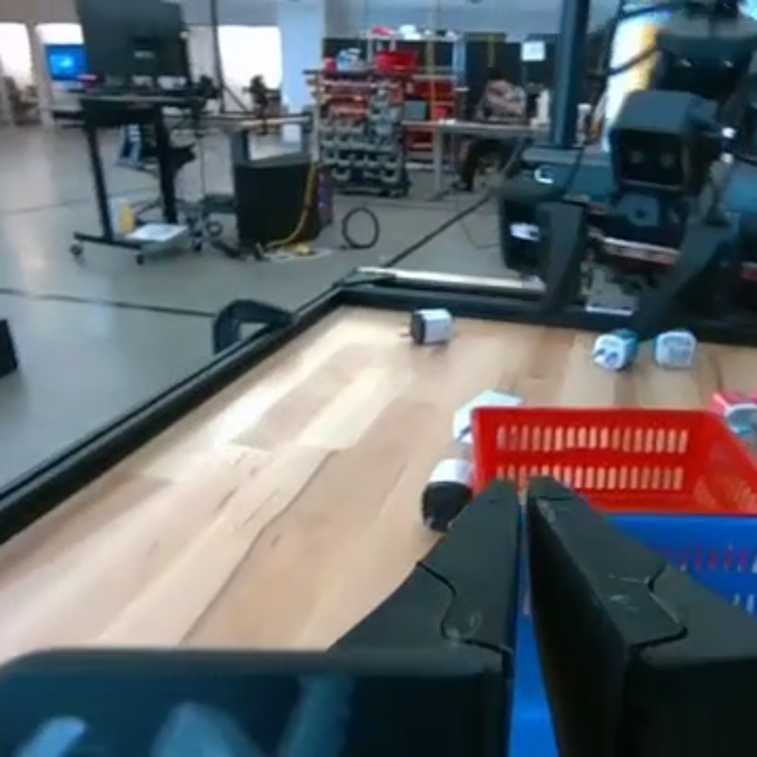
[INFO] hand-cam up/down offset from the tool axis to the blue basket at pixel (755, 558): down 125 millimetres
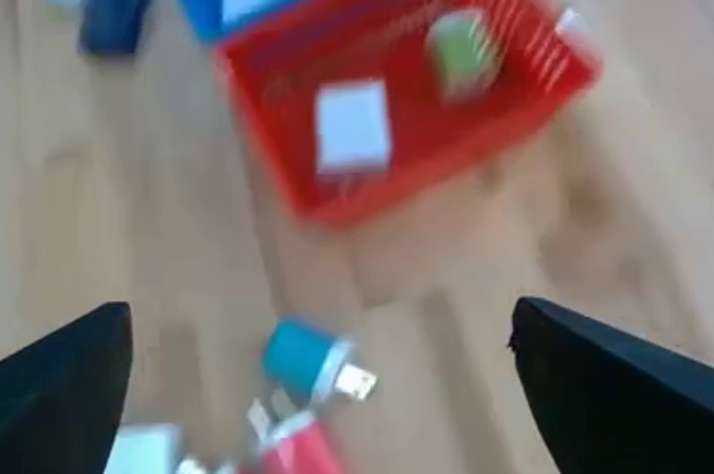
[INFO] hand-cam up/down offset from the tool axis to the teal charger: down 96 millimetres
